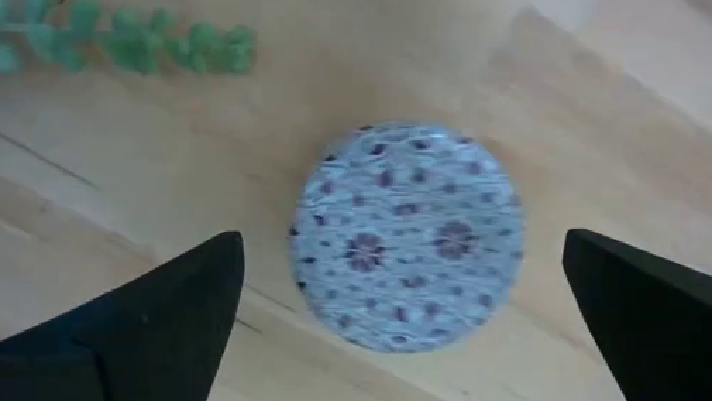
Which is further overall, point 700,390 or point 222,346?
point 222,346

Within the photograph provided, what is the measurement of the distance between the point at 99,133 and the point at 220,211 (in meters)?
0.045

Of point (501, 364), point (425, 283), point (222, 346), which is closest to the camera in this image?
point (222, 346)

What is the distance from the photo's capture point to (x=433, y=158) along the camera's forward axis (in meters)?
0.111

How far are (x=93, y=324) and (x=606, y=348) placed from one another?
9.2cm

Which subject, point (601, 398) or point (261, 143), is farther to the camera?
point (601, 398)

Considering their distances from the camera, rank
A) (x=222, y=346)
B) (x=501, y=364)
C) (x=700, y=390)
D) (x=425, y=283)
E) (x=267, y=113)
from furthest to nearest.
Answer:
(x=501, y=364)
(x=267, y=113)
(x=425, y=283)
(x=222, y=346)
(x=700, y=390)

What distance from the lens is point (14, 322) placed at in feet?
0.515

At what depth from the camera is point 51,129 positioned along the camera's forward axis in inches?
5.70

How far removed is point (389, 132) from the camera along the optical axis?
11.1 cm

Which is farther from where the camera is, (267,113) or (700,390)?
(267,113)

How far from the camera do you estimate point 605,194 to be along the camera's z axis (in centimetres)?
15.9

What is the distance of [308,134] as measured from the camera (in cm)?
14.9

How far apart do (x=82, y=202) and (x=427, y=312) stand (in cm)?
11.5

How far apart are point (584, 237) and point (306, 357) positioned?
4.14 inches

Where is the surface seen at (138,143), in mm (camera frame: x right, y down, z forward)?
(-69, -18, 147)

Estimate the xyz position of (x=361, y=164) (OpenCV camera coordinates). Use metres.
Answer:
(0.001, -0.009, 0.110)

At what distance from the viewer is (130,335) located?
0.065 meters

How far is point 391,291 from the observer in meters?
0.116

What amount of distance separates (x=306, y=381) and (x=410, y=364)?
3.8cm

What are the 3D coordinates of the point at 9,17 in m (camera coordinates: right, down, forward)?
(-0.092, -0.048, 0.121)

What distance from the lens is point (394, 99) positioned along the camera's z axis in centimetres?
14.9

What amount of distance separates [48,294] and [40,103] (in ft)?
0.204
